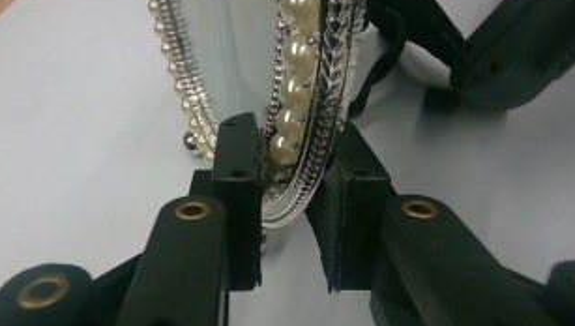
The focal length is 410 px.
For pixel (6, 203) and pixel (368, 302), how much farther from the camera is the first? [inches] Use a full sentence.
The extra depth of pixel (6, 203) over pixel (368, 302) is 2.6 inches.

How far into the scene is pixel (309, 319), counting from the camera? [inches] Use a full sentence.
From where the picture was taken, pixel (309, 319) is about 5.1 inches away.

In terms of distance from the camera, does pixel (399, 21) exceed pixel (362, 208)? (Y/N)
Y

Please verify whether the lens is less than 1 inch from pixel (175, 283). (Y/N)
N

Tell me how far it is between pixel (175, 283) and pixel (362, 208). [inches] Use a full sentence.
Between pixel (175, 283) and pixel (362, 208), the distance is 1.6 inches.

